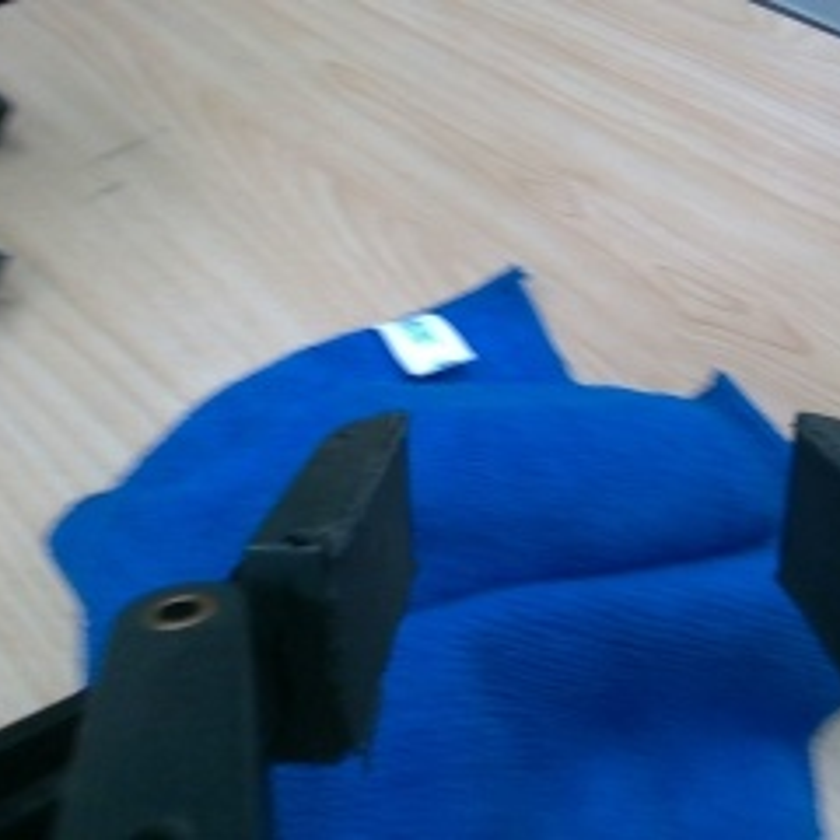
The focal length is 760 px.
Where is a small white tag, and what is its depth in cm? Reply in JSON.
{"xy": [425, 341], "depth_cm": 23.7}
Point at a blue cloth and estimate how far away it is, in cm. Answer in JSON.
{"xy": [614, 691], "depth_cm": 17.2}
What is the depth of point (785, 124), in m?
0.327
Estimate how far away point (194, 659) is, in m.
0.060
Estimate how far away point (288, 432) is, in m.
0.211
